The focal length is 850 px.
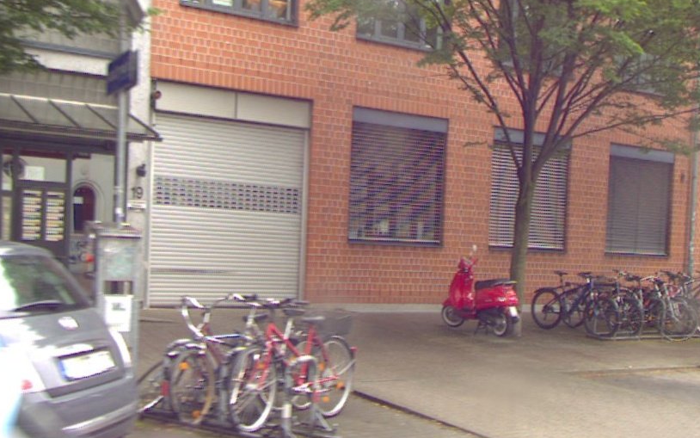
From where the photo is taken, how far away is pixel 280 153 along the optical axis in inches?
621

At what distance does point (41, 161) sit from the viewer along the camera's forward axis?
15.1 meters

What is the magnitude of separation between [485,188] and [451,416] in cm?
1110

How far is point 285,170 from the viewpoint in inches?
624

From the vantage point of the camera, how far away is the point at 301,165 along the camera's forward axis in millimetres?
15956

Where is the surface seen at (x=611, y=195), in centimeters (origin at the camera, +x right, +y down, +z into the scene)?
(616, -50, 2086)

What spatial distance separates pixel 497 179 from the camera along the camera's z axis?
1862 centimetres

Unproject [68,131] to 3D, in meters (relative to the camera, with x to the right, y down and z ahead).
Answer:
(-4.04, -1.22, 11.92)

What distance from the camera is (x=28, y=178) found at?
43.5 feet

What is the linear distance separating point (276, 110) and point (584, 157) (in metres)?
8.06

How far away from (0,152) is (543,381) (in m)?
10.1

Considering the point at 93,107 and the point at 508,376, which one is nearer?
the point at 508,376

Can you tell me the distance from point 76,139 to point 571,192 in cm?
1140

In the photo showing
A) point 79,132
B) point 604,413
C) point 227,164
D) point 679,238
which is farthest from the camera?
point 679,238

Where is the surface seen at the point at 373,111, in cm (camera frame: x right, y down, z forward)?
(42, -201, 1676)

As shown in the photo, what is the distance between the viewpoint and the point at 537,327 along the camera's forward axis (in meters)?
14.7

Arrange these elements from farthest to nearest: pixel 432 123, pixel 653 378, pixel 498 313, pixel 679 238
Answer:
pixel 679 238 → pixel 432 123 → pixel 498 313 → pixel 653 378

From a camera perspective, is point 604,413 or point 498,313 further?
point 498,313

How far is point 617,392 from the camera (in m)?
9.42

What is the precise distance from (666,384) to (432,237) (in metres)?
7.66

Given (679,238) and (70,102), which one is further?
(679,238)

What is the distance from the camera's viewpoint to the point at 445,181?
17.8m

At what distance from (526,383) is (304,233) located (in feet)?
22.7
